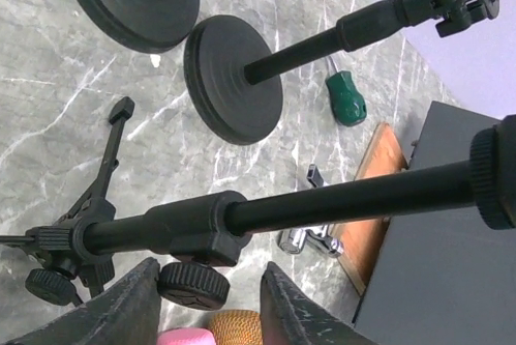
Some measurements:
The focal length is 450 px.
please estimate depth for the small ribbed knob at (192, 285)
=> About 134 millimeters
Quick check: width of the small ribbed knob at (192, 285)?
=> About 22 millimeters
